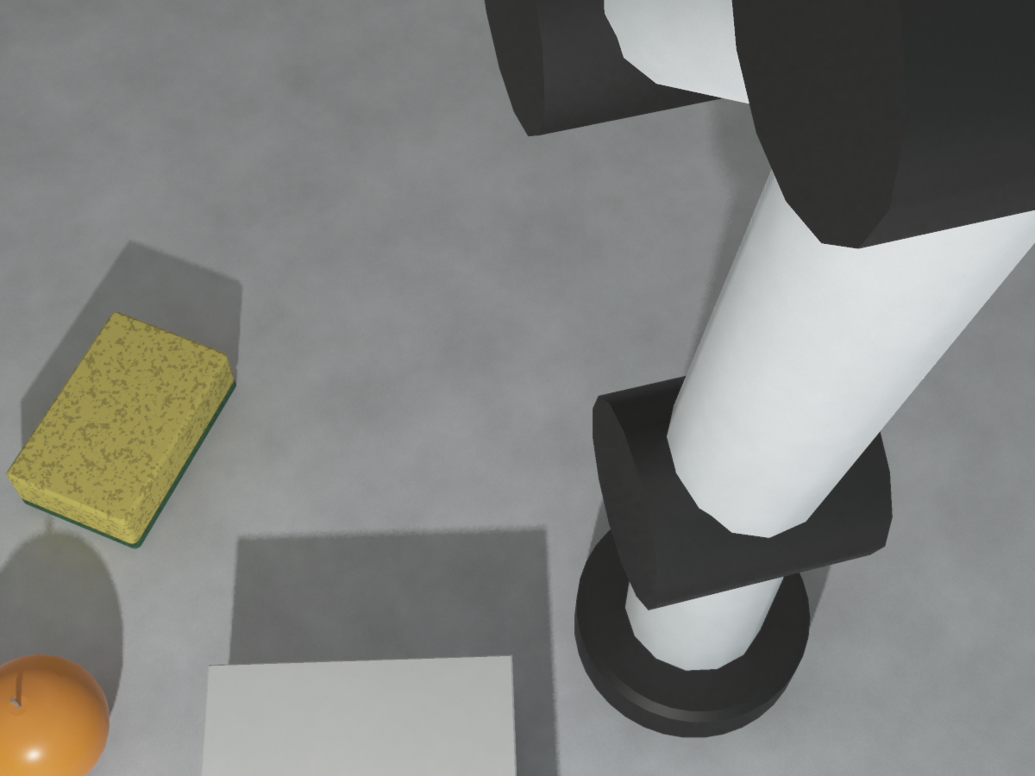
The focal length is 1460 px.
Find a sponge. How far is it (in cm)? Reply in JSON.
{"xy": [123, 429], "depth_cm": 77.7}
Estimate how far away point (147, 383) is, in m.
0.791
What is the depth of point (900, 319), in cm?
37.4
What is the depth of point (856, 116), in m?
0.280
